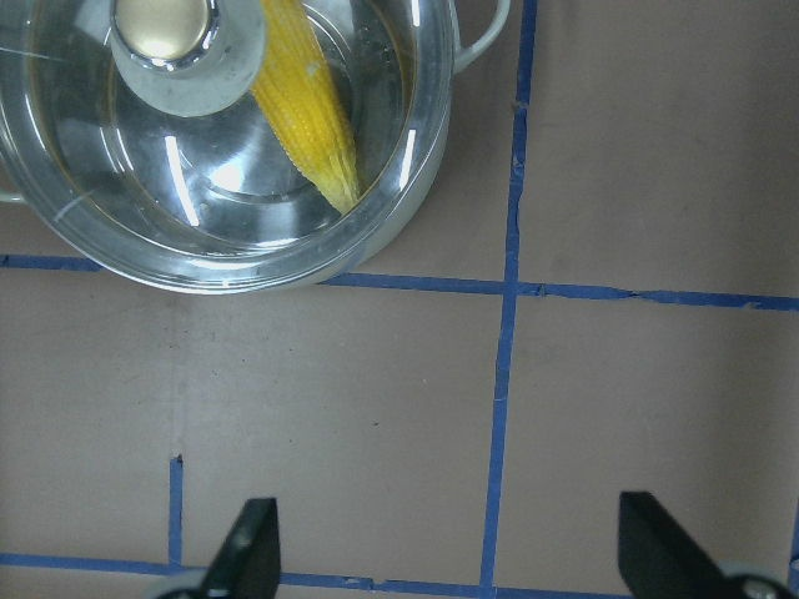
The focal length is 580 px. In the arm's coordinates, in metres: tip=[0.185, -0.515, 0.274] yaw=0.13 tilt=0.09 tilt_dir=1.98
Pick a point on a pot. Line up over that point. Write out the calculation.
Pot: pixel (412, 189)
Where the gripper would land: (428, 367)
Offset right in the picture ≈ -0.008 m
Offset up in the picture ≈ 0.112 m
Picture right, in the arm's axes = (cos(yaw), sin(yaw)) = (cos(0.13), sin(0.13)) = (0.992, 0.130)
Picture up, in the arm's axes = (-sin(yaw), cos(yaw)) = (-0.130, 0.992)
Move = offset right × picture right + offset up × picture up = -0.008 × (0.992, 0.130) + 0.112 × (-0.130, 0.992) = (-0.022, 0.110) m
New position = tip + move = (0.185, -0.515) + (-0.022, 0.110) = (0.163, -0.405) m
Distance to move = √((-0.022)² + 0.110²) = 0.112 m
Lined up before the move (within 0.02 m)? 0.112 ≥ 0.02, so no
